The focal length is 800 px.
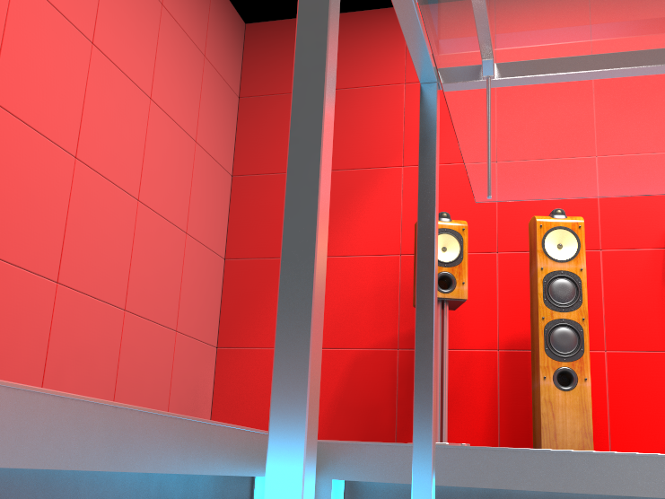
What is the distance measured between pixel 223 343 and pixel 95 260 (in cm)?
127

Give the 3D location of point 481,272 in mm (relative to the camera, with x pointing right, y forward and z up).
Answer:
(758, 4061, -116)

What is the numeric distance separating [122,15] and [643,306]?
2.74m

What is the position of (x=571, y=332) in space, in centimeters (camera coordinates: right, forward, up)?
(100, 333, -35)

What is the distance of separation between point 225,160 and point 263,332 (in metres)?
1.01

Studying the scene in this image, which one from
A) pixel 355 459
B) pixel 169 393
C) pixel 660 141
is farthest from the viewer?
pixel 169 393

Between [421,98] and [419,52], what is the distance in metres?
0.09

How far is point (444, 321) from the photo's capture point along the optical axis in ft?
11.6

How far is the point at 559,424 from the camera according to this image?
3241 mm

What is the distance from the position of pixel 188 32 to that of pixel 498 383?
7.75 feet

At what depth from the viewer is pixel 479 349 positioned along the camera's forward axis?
3.96 meters

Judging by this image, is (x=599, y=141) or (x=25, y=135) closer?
(x=599, y=141)

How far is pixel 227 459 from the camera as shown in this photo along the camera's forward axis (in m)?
2.42

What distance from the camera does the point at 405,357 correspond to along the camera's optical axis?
13.3 feet

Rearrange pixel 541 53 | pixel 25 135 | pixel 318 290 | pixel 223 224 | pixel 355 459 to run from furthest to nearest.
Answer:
pixel 223 224, pixel 355 459, pixel 25 135, pixel 541 53, pixel 318 290

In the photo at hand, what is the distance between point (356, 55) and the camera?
4605 millimetres

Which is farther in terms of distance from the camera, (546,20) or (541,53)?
(541,53)

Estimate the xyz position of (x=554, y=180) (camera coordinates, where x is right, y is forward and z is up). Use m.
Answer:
(0.27, 0.97, 0.08)

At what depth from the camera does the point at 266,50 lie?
478 cm

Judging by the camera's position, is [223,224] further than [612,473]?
Yes

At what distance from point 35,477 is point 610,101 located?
159 cm

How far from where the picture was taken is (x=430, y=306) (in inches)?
40.2

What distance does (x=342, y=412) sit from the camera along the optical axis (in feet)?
13.3
